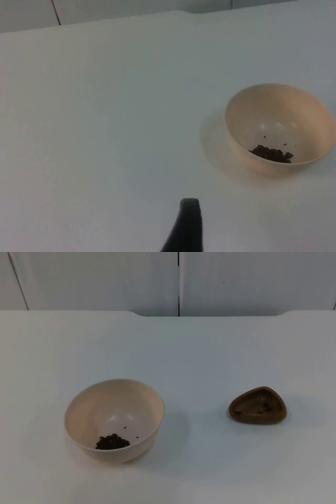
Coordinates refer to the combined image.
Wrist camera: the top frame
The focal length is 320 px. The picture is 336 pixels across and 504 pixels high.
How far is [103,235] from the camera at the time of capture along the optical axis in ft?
1.323

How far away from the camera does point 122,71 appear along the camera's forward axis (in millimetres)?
611

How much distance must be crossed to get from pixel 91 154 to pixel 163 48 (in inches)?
11.28

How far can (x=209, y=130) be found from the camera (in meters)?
0.513

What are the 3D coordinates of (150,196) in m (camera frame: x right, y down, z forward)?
(-0.027, 0.087, 0.437)

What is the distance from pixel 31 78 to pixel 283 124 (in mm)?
452

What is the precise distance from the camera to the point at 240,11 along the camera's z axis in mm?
745

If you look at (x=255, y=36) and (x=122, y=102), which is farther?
(x=255, y=36)

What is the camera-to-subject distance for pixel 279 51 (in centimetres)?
64.4

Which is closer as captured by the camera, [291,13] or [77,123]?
[77,123]

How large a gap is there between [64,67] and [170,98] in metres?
0.220

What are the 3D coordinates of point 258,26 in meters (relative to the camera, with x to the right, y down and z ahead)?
(0.191, -0.228, 0.702)

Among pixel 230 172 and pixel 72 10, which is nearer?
pixel 230 172

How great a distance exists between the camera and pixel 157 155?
482 millimetres

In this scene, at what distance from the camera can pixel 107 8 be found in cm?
71.0

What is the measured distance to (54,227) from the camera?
0.409 meters

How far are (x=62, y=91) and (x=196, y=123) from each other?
9.75 inches

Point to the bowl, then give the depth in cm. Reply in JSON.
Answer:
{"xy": [279, 128], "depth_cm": 51.0}
